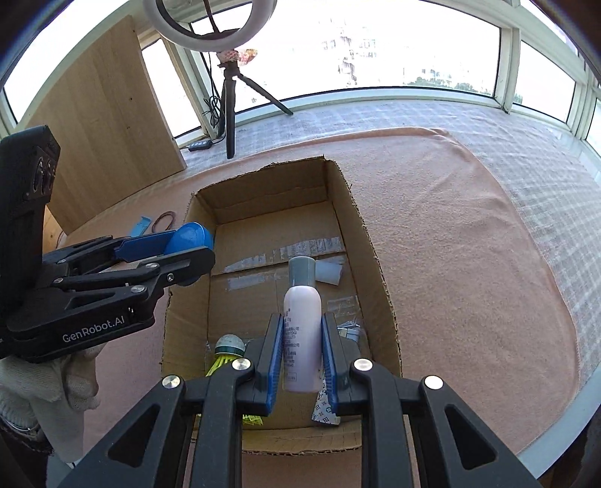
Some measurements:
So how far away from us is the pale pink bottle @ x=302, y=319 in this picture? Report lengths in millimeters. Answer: Somewhere near 114 millimeters.
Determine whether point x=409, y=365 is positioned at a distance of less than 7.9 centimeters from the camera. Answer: no
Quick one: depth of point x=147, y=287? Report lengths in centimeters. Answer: Close to 9.1 centimeters.
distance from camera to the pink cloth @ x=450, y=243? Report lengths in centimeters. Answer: The camera is 22.6 centimeters from the pink cloth @ x=450, y=243.
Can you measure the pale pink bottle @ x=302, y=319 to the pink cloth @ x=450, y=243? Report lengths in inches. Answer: Around 8.3 inches.
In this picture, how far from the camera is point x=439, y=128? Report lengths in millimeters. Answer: Point x=439, y=128 sits about 344 millimeters away.
